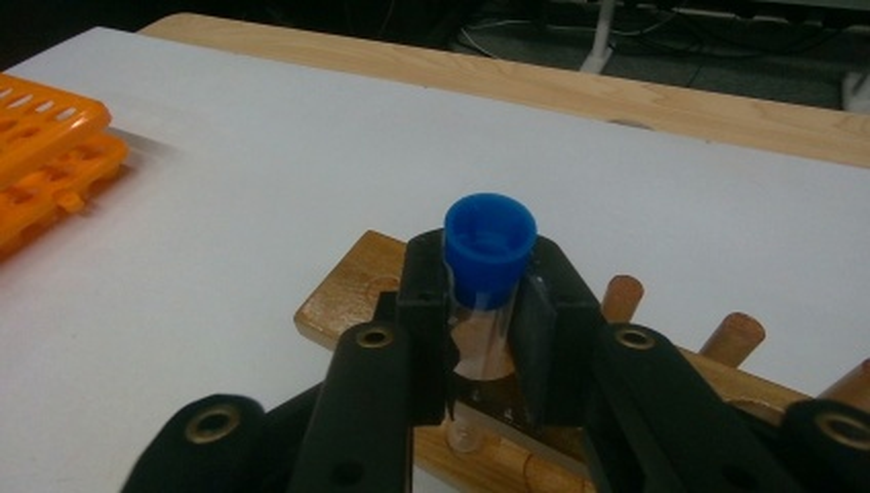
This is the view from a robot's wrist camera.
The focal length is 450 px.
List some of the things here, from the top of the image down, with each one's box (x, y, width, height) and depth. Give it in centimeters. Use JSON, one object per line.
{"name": "orange plastic rack", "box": [0, 74, 127, 185], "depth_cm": 25.3}
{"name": "wooden test tube rack", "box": [293, 232, 515, 261], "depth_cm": 11.6}

